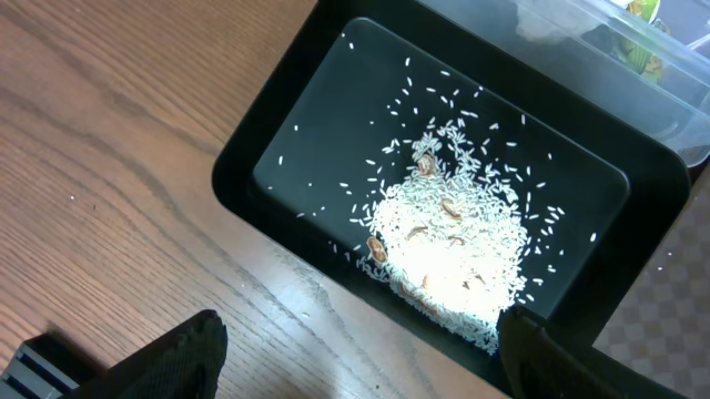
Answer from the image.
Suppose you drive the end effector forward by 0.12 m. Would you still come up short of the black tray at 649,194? Yes.
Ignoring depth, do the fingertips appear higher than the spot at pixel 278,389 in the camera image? Yes.
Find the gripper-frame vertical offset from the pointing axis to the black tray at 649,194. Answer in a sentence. It's 0.033 m down in the gripper's frame.
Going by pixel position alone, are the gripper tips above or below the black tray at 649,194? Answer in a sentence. The gripper tips appear below the black tray at 649,194 in the picture.
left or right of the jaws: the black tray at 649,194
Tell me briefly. Right, no doubt.
